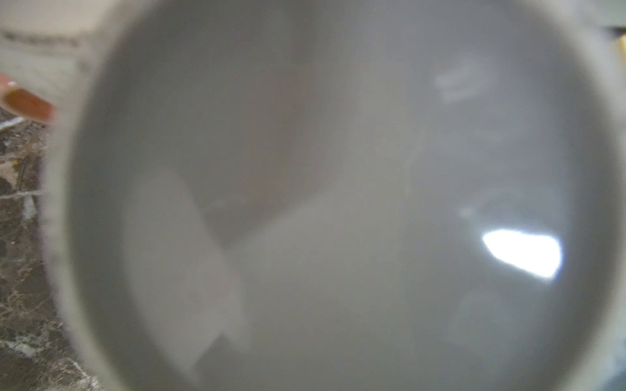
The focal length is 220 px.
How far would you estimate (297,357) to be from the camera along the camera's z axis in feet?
0.275

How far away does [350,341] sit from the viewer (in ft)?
0.273

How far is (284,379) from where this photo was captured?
0.194 ft

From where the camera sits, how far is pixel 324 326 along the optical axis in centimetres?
8.5

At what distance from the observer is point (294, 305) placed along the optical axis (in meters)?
0.085

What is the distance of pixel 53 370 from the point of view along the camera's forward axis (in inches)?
5.98

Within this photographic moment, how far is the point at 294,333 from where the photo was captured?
3.32 inches

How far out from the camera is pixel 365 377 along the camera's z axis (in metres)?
0.081
